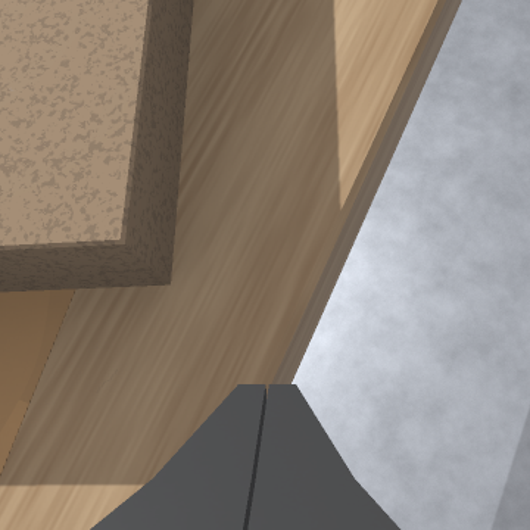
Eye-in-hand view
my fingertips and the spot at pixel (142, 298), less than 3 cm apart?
nope
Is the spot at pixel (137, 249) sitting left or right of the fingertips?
left
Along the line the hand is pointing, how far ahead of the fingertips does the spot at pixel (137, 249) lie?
2.1 cm
